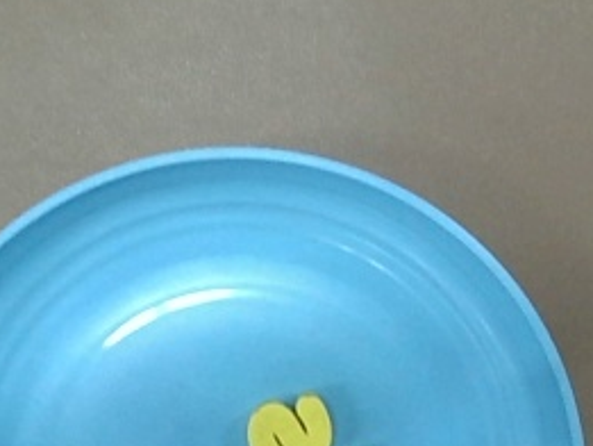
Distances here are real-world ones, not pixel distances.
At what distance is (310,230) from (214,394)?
5.6 centimetres

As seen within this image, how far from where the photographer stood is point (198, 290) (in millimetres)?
257

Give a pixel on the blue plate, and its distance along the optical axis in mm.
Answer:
(14, 360), 249 mm

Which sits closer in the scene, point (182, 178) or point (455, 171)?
point (182, 178)

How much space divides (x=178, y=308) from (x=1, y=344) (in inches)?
2.01

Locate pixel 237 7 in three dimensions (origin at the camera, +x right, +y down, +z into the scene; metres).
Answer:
(-0.017, -0.062, 0.267)

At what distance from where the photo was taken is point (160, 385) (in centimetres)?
25.5

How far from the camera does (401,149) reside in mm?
270

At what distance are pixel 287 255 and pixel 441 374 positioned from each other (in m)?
0.058

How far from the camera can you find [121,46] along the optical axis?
0.264 m

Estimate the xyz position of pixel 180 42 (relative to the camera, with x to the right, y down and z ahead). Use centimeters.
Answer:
(-3.4, -5.2, 26.5)

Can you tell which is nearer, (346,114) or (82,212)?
(82,212)

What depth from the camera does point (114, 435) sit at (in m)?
0.253

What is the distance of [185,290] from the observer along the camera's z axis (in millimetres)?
256

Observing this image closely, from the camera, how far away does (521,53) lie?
0.273 meters

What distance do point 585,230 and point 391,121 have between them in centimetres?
6.9

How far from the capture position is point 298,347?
0.259 metres
